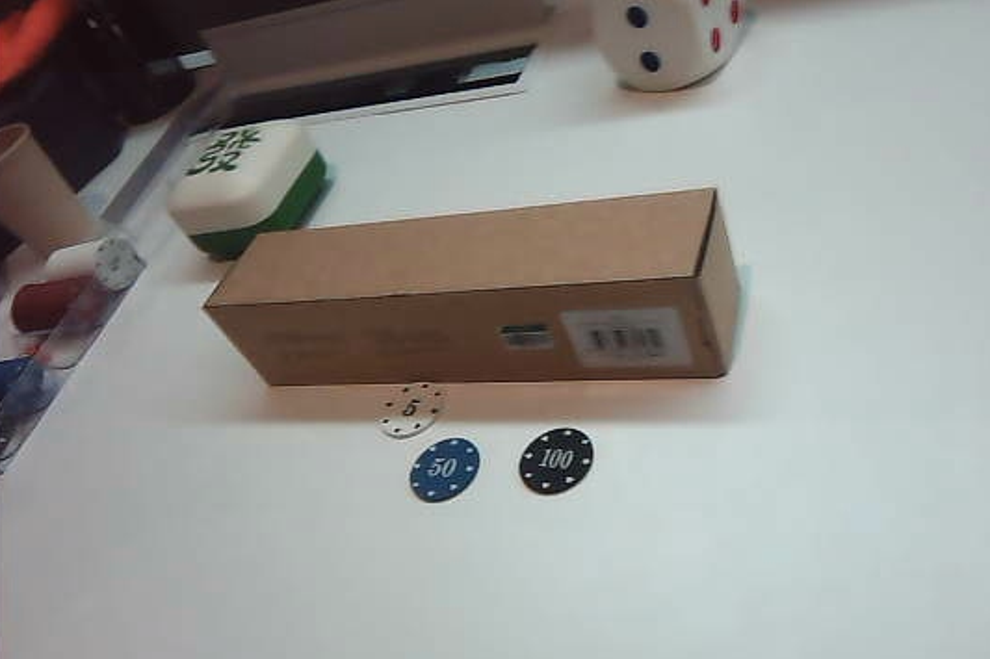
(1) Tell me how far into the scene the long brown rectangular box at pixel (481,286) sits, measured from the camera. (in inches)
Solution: Close to 16.2in.
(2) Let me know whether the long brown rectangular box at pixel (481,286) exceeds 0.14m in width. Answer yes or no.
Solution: no
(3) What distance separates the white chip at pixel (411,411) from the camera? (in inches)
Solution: 18.5in, roughly.
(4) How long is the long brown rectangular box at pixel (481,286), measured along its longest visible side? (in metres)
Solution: Estimated 0.296m.
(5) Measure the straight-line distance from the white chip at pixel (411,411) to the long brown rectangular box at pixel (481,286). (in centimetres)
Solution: ~9.6cm
